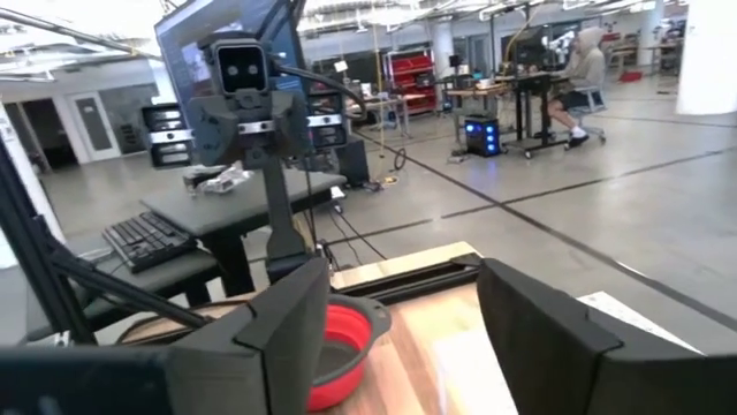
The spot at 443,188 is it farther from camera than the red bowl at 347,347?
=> yep
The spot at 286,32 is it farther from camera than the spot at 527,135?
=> nope
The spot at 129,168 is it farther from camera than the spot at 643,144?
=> yep
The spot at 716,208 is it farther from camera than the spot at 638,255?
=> yep
